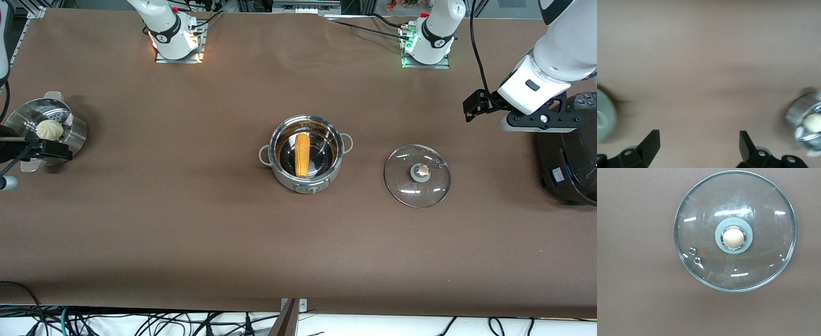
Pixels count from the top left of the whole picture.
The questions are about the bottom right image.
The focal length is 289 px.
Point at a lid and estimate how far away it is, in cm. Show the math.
Position in the image: (735, 230)
Endpoints: (690, 191), (780, 271)
Size in pixels = √((780 - 690)² + (271 - 191)²) = 120 px
Actual size ≈ 23.7 cm
Distance = focal length × actual size / size in pixels = 289 × 23.7 / 120 = 57.1 cm
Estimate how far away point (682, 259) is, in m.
0.576
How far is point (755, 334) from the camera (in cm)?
59.9
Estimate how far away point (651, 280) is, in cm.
59.4
